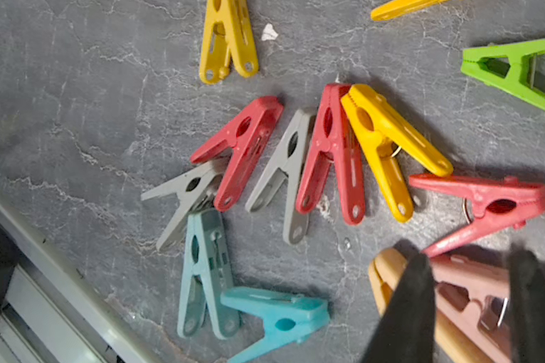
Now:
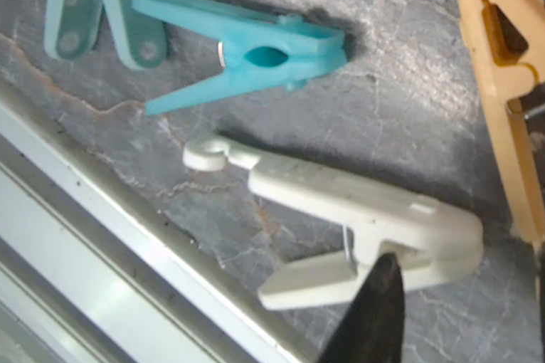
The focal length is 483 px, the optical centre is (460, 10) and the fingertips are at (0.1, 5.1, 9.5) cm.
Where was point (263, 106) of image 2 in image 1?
[290, 353]
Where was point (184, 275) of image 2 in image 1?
out of view
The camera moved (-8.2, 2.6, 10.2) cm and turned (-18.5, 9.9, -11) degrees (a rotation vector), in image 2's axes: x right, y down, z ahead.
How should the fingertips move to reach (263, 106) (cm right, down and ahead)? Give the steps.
Match in image 1: (290, 353)
Lens distortion: small
With the camera's turn undone = (290, 353) rotated by (18.5, -9.9, 11) degrees = (177, 133)
Shift in x = 177 - 263 = -86 px
Pixels from centre = 177 - 460 = -283 px
Depth = (focal length * move right - pixels from centre * move ahead) / shift = (483 * (-8.2) - (-283) * 10.2) / (-86) = (-3960.6 - (-2886.6)) / (-86) = -1074 / (-86) = 12.5 cm
Right of the camera: about -5.1 cm
Down from the camera: about 2.3 cm
From the fingertips = (right, down, depth) - fingertips = (-5.1, 2.3, 12.5) - (0.1, 5.1, 9.5) = (-5.2, -2.8, 3.0) cm
Between the fingers? no
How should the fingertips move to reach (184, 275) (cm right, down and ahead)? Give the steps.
Match in image 1: out of view, so can't triangulate
Depth: about 13.8 cm
Right of the camera: about -7.9 cm
Down from the camera: about 7.1 cm
From the fingertips = (right, down, depth) - fingertips = (-7.9, 7.1, 13.8) - (0.1, 5.1, 9.5) = (-8.0, 2.0, 4.3) cm
Between the fingers? no
